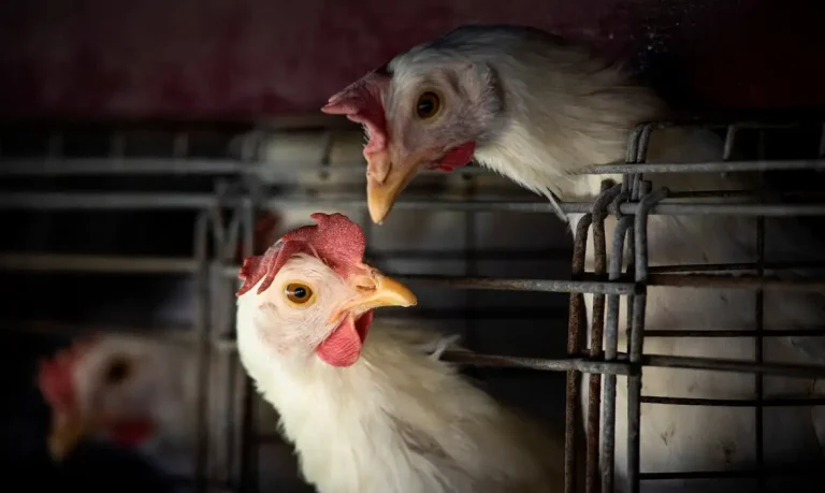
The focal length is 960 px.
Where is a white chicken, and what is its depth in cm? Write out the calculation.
Pixel: (140, 401)
Edges: (39, 377), (236, 424)
Span in the image = sqrt((236 - 39)^2 + (424 - 377)^2) = 203 px
Physical span: about 11.0 cm
Depth = focal length * physical span / span in the image = 960 * 11.0 / 203 = 52.0 cm
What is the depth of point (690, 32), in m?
0.336
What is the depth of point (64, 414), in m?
0.501
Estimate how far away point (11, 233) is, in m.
0.494
